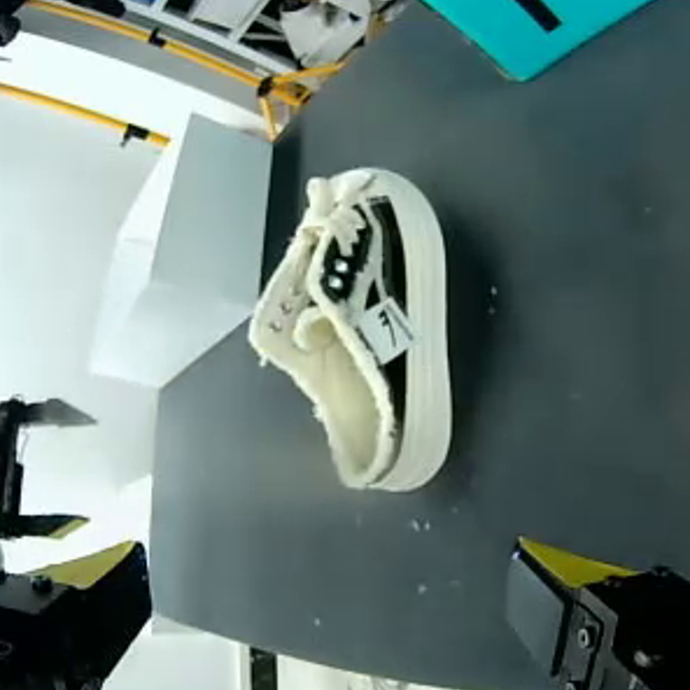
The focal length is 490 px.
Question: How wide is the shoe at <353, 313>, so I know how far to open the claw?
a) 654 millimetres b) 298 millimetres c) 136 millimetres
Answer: c)

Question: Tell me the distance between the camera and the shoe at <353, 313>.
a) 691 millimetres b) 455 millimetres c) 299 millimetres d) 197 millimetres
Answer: c)

